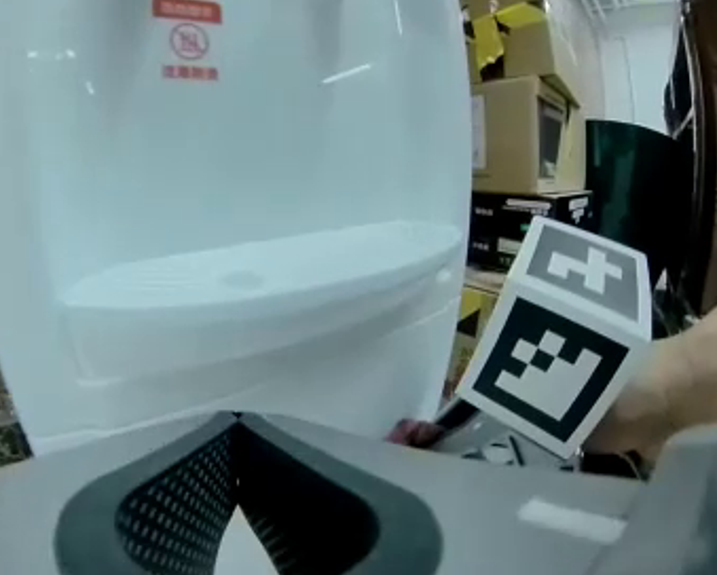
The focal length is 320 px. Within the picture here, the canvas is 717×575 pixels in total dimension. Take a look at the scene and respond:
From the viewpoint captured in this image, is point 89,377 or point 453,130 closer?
point 89,377

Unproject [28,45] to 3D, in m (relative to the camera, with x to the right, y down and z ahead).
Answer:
(-0.096, -0.079, 0.047)

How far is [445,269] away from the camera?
243 mm

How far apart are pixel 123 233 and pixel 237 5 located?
0.422 ft

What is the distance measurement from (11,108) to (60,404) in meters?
0.110

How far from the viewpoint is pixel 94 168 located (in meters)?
0.090

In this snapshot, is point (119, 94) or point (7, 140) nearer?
point (7, 140)

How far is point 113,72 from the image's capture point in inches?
3.38

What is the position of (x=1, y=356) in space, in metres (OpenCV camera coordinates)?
(-0.116, 0.029, 0.064)

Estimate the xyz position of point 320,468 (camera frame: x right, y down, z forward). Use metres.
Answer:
(-0.007, 0.045, 0.076)

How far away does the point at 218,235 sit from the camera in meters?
0.140

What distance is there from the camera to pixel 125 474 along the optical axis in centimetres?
5.5

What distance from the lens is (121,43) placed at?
0.084m

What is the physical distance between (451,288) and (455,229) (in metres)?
0.046

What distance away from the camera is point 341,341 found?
177 millimetres

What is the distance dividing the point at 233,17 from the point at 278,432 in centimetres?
18.1

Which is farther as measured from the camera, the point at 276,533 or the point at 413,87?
the point at 413,87

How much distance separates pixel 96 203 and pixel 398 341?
7.56 inches

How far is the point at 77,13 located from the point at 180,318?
131 millimetres

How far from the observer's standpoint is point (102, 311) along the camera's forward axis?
0.263 feet

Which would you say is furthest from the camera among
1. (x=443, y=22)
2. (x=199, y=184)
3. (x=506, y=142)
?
(x=506, y=142)

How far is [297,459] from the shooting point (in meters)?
0.079

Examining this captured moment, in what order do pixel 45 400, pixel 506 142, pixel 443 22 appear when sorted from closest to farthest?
pixel 45 400 → pixel 443 22 → pixel 506 142
